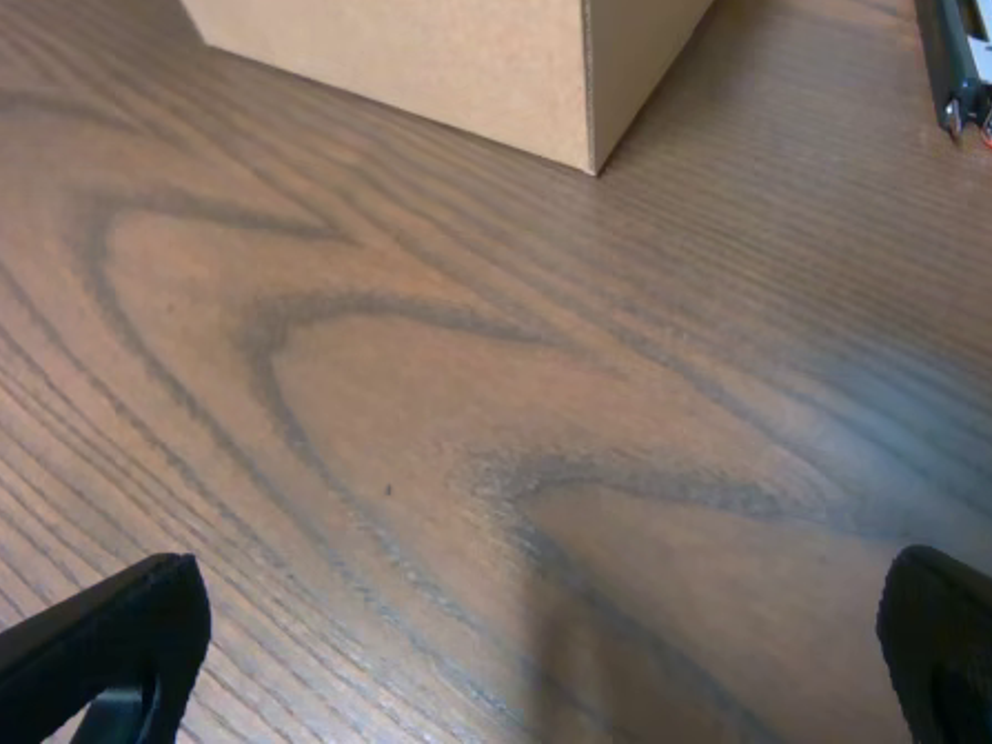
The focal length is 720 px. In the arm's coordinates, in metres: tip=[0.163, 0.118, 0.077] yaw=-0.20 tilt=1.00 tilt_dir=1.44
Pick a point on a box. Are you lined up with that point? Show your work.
Box: pixel (513, 41)
Going straight down, the gripper lands at: (575, 690)
Offset right in the image ≈ -0.012 m
Offset up in the image ≈ 0.170 m
Image right, in the arm's axes = (cos(yaw), sin(yaw)) = (cos(-0.20), sin(-0.20)) = (0.980, -0.199)
Image up, in the arm's axes = (-sin(yaw), cos(yaw)) = (0.199, 0.980)
Move = offset right × image right + offset up × image up = -0.012 × (0.980, -0.199) + 0.170 × (0.199, 0.980) = (0.022, 0.169) m
Goal = tip + move = (0.163, 0.118) + (0.022, 0.169) = (0.185, 0.287) m
Distance to move = √(0.022² + 0.169²) = 0.170 m
Lined up (within 0.02 m)? 0.170 ≥ 0.02, so no
